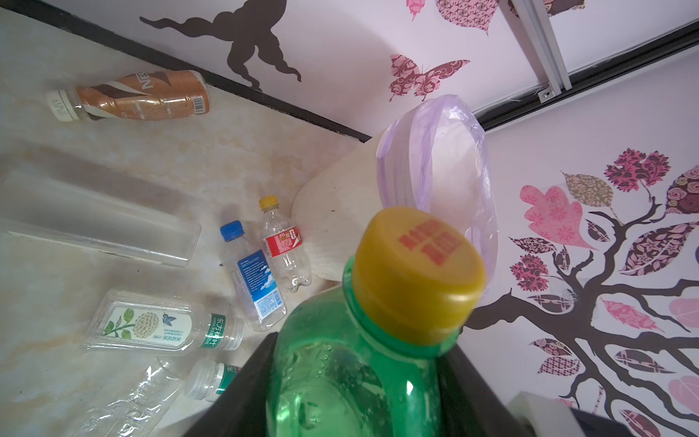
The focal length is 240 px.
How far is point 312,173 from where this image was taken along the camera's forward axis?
54.3 centimetres

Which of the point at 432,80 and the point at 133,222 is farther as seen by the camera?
the point at 432,80

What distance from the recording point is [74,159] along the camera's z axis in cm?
29.9

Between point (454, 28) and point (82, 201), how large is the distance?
1.923 ft

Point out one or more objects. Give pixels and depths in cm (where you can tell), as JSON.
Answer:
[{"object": "yellow cap", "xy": [419, 271]}, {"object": "bin", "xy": [340, 212], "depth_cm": 35.3}, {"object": "brown-orange bottle", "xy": [140, 96], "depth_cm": 31.4}]

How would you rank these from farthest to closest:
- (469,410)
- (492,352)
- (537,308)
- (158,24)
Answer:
1. (492,352)
2. (537,308)
3. (158,24)
4. (469,410)

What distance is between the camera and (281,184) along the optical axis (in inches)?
19.20

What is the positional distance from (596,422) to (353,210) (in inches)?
10.41

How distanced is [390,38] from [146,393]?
0.619m

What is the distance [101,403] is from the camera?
0.908ft

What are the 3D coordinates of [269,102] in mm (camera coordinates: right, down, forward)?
(-179, -209, 518)

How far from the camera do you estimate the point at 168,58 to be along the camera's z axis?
403mm

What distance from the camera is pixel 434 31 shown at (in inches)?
17.47

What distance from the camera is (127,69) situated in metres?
0.351

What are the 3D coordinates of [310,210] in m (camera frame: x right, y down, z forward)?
(-0.074, 0.004, 0.422)

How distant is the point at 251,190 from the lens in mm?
442

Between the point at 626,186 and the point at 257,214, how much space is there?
2.452ft

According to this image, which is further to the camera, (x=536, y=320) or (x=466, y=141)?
(x=536, y=320)
